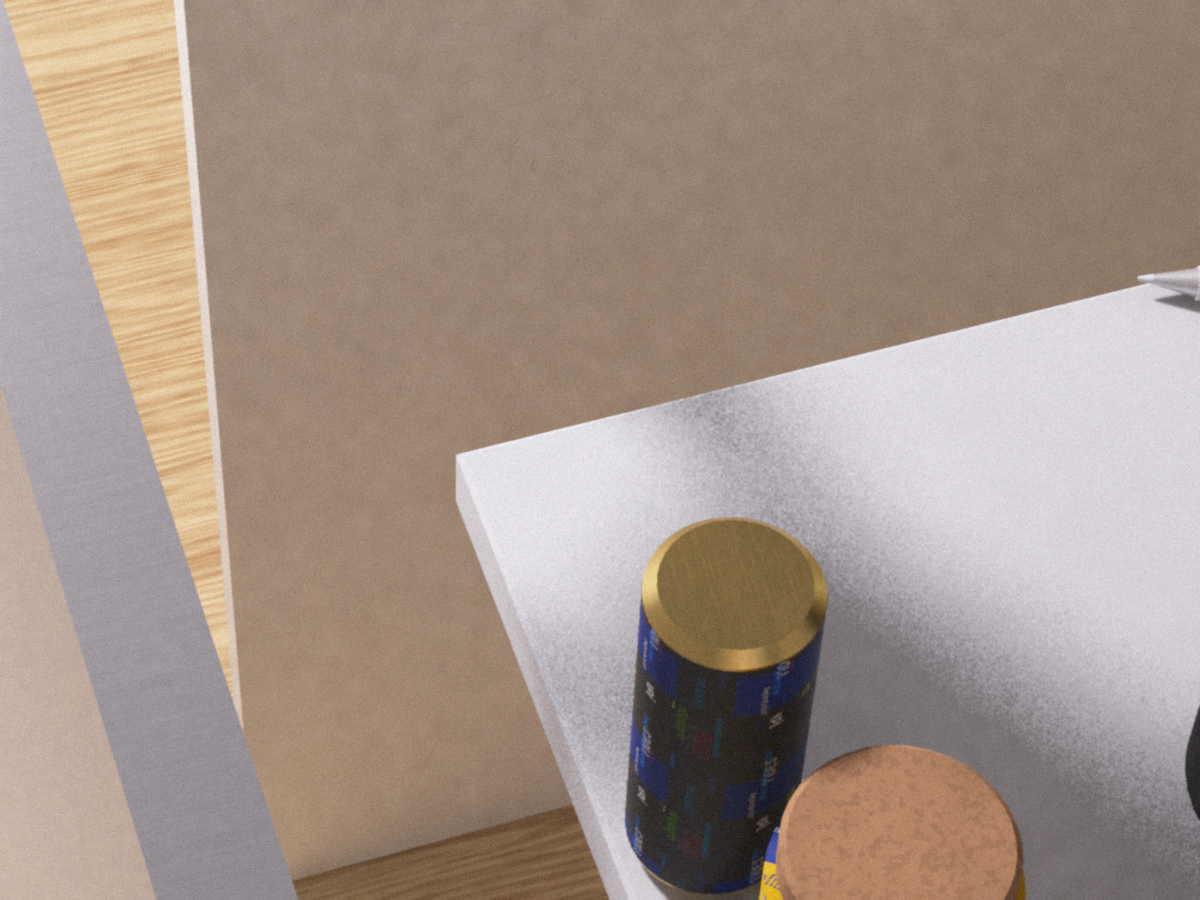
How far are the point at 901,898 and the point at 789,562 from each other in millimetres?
104

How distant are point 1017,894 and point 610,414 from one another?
0.855m

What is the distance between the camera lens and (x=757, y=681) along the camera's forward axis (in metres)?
1.036

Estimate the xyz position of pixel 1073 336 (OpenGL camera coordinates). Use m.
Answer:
(0.164, 0.039, -1.274)

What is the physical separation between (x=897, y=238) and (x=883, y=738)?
0.686m

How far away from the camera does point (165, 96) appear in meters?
2.486

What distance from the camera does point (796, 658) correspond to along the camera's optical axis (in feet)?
3.403

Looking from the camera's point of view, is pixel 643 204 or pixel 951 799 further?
pixel 643 204

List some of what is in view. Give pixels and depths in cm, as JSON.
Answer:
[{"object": "can", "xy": [721, 700], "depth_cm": 104.3}]

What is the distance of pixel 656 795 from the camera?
1099 mm

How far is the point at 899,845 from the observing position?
3.334 ft

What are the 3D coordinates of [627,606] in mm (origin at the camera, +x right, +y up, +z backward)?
(9, -51, -1200)

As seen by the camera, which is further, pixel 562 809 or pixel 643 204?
pixel 562 809

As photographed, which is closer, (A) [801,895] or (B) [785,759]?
(A) [801,895]

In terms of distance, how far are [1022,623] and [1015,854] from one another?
195mm

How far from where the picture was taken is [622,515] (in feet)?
4.008

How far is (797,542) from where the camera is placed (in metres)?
1.055

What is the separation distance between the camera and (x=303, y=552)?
1871mm
